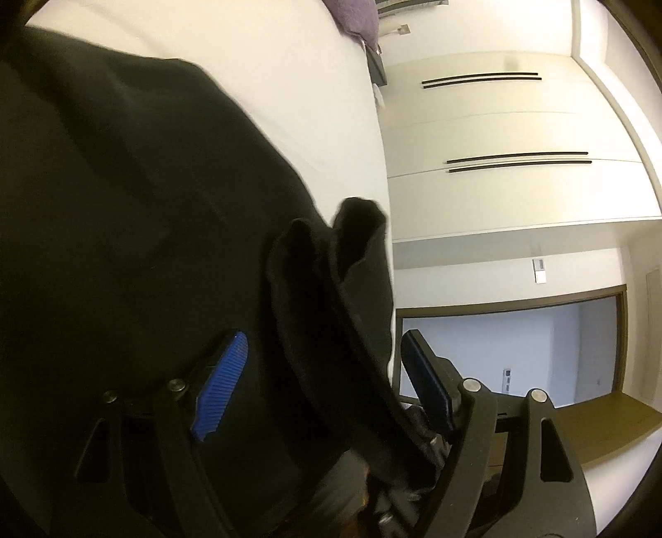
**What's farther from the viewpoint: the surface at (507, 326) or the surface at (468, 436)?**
the surface at (507, 326)

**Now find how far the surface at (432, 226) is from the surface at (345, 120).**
1.42 meters

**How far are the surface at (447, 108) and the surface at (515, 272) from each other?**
1.47 meters

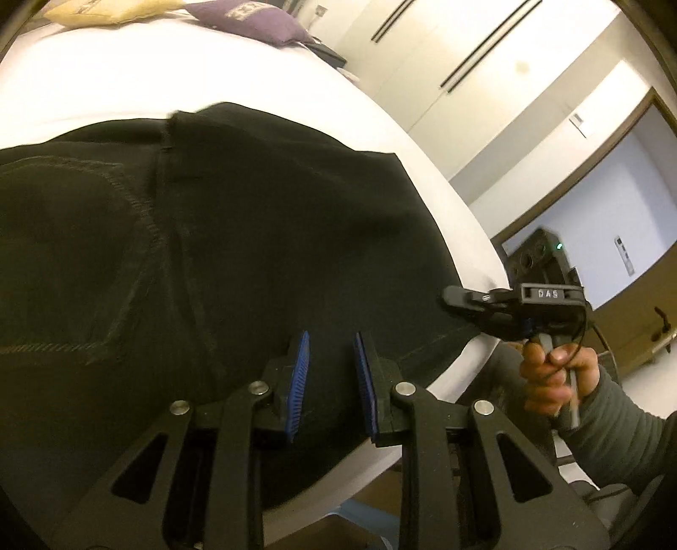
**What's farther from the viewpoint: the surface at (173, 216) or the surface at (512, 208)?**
the surface at (512, 208)

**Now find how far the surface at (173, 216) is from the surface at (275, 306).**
0.08 meters

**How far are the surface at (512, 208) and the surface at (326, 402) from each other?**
1.94 meters

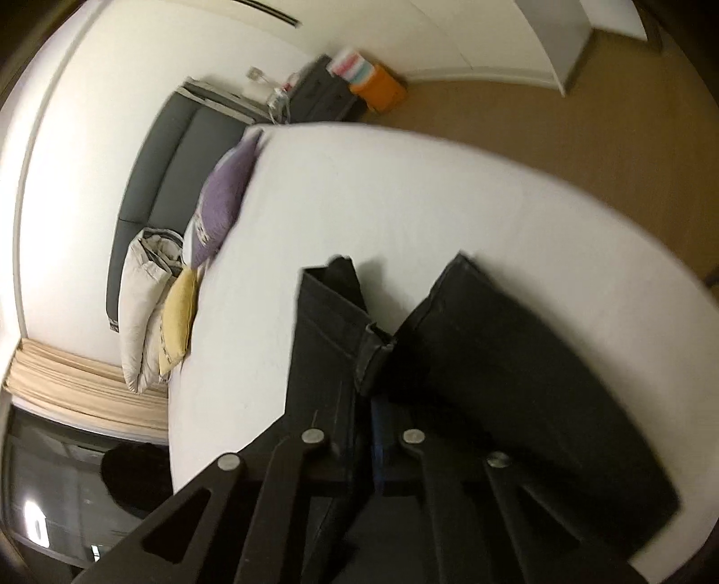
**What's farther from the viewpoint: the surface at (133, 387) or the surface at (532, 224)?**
the surface at (133, 387)

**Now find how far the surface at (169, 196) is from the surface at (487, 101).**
1.89 meters

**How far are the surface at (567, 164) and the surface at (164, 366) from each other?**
1.59 meters

